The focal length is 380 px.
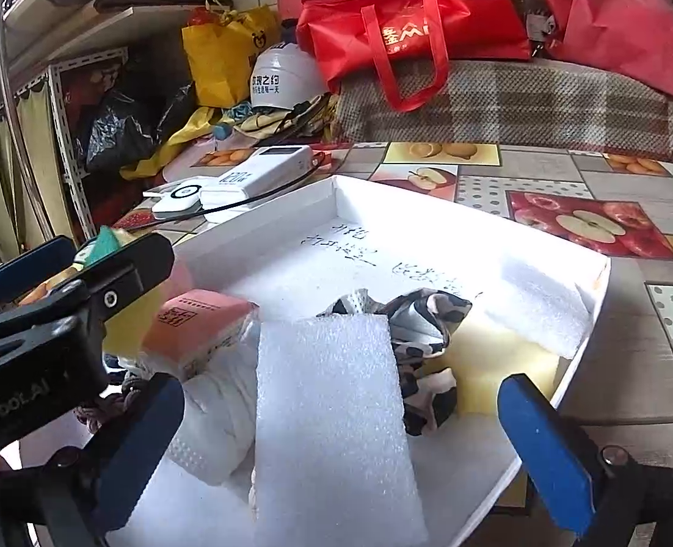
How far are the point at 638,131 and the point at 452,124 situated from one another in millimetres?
337

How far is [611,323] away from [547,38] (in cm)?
66.4

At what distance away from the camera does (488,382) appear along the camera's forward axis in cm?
14.7

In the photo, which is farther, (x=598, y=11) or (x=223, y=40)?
(x=223, y=40)

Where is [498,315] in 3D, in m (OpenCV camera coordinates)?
(0.067, 0.018, 0.147)

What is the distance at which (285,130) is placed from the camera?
0.735 metres

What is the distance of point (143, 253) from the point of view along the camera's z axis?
0.368ft

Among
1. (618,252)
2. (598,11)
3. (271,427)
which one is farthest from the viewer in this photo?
(598,11)

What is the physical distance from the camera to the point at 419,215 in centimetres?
27.0

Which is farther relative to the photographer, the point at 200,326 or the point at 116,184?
the point at 116,184

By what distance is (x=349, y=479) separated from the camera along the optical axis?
0.102 m

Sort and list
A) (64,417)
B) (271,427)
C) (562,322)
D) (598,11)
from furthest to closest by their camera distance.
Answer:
(598,11) > (64,417) > (562,322) > (271,427)

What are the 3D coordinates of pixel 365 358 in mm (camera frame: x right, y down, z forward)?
(10, 31, 133)

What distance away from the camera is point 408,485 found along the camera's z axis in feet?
0.321

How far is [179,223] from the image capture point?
399 millimetres

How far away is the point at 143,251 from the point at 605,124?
66.3cm

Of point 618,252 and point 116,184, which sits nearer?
point 618,252

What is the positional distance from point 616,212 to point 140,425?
16.15 inches

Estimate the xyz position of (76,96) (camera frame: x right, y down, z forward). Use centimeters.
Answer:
(-73.4, -49.3, 78.4)

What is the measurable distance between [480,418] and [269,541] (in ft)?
0.359

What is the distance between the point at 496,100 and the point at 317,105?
0.374 meters

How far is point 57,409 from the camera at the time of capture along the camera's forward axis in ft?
0.220

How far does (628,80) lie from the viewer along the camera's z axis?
411 mm
